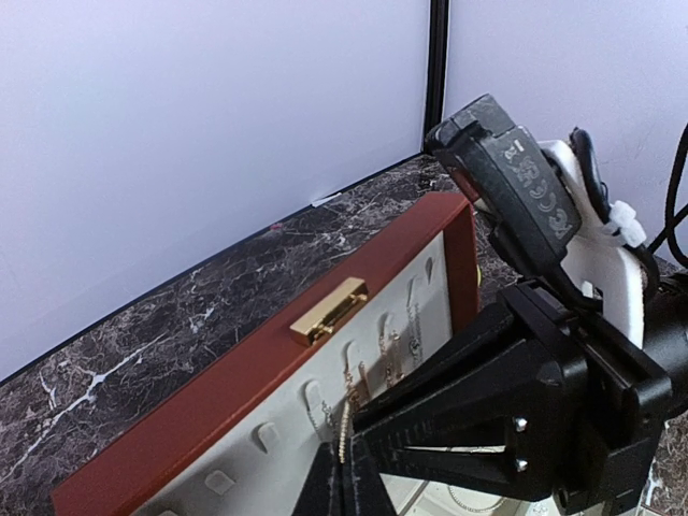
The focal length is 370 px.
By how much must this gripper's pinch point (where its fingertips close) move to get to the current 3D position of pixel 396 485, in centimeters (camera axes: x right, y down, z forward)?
(3.9, 9.8, 12.2)

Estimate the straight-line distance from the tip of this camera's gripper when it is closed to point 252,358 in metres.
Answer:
0.045

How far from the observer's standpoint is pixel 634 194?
1.763ft

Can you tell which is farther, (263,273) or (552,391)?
(263,273)

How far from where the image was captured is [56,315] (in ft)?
1.272

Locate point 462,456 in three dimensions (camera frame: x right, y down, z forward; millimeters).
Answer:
(49, 76, 123)

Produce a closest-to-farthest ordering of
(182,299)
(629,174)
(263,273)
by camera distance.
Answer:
1. (182,299)
2. (263,273)
3. (629,174)

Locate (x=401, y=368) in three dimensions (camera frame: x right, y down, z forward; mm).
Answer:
(37, 61, 200)

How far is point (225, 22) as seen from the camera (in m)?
0.394

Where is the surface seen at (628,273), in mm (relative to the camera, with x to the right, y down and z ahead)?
(88, 4, 86)

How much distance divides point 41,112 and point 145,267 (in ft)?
0.834

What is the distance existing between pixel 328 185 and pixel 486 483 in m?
0.603

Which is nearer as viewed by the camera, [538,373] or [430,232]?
[538,373]

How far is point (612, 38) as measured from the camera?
43.8 cm

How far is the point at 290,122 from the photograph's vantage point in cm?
54.8

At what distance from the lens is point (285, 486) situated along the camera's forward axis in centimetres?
14.6

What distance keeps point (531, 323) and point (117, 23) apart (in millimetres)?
462

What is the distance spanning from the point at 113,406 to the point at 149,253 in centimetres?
22.1

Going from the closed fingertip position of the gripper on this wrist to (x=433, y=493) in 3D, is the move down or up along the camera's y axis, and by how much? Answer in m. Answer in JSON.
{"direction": "down", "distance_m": 0.135}

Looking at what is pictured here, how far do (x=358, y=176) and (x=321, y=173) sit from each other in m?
0.106

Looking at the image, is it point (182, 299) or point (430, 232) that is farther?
point (182, 299)

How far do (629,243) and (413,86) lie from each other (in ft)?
2.439

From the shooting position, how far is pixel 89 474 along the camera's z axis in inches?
3.22

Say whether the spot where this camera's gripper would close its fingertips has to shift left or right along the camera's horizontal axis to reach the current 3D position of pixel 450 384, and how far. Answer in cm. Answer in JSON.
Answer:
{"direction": "right", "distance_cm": 3.8}

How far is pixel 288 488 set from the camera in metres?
0.148

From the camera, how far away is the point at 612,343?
0.299 ft

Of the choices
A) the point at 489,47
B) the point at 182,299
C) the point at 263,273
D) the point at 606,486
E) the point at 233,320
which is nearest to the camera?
the point at 606,486
